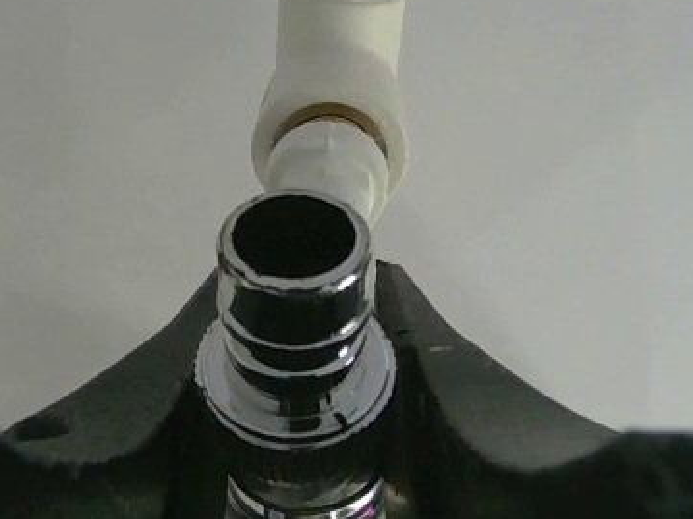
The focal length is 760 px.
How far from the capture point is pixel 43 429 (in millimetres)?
76

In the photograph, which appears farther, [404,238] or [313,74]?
[404,238]

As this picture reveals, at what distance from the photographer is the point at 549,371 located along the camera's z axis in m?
0.77

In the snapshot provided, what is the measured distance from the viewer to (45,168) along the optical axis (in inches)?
21.18

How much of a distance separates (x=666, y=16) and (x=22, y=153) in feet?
1.45

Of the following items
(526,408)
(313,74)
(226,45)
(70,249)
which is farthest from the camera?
(70,249)

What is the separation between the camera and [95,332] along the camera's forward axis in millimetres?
700

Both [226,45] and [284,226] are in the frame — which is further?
[226,45]

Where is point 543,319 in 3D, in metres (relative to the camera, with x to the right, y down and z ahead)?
(0.178, 0.053, 0.702)

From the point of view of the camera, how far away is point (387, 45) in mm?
190

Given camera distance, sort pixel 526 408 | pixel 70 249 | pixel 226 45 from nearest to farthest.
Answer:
pixel 526 408 → pixel 226 45 → pixel 70 249

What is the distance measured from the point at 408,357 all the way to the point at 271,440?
0.02 meters

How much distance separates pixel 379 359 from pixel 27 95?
0.46m

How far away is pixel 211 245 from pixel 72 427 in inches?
21.28

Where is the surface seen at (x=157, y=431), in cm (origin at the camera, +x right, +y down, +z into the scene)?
(-1.9, 1.7, 7.7)

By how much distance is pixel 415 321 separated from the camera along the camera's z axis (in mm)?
115

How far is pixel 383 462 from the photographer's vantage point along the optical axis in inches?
4.15

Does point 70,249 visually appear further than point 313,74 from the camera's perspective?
Yes

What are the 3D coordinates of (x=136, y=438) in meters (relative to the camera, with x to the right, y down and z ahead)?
(-0.020, 0.017, 0.071)

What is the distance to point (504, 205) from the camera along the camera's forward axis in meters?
0.58

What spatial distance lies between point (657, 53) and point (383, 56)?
1.167 feet

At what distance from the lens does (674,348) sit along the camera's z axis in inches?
29.28

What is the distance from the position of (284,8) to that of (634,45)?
35.6 cm
